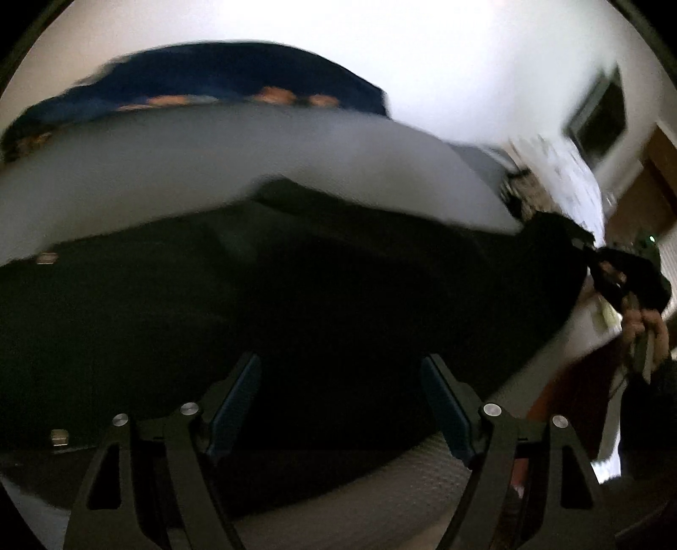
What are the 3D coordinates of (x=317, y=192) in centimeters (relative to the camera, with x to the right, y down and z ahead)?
(-2.2, -10.0, 26.3)

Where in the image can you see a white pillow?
(571, 178)

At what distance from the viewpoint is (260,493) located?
11.2 cm

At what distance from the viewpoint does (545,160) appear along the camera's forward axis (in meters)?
0.77

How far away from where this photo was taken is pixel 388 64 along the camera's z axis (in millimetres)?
445

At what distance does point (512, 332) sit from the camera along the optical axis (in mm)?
261

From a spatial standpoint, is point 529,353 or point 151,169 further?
point 529,353

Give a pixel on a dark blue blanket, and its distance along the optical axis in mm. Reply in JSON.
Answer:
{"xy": [203, 81], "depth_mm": 280}

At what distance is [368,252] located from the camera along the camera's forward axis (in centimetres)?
24.6

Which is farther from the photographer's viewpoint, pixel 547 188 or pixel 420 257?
pixel 547 188

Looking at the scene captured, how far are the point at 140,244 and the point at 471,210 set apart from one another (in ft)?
1.54

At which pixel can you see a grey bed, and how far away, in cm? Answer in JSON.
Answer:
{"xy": [212, 161], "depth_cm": 25.1}

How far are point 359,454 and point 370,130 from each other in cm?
51.3

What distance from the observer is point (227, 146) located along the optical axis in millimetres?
274

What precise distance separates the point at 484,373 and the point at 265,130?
407 millimetres

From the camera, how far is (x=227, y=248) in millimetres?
194

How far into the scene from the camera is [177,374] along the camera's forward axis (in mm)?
134

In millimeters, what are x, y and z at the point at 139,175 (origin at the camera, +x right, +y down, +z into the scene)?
(-217, -122, 207)

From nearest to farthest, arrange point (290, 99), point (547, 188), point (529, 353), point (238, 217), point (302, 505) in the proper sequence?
point (302, 505) < point (238, 217) < point (529, 353) < point (290, 99) < point (547, 188)

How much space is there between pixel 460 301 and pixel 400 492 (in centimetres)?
19.6
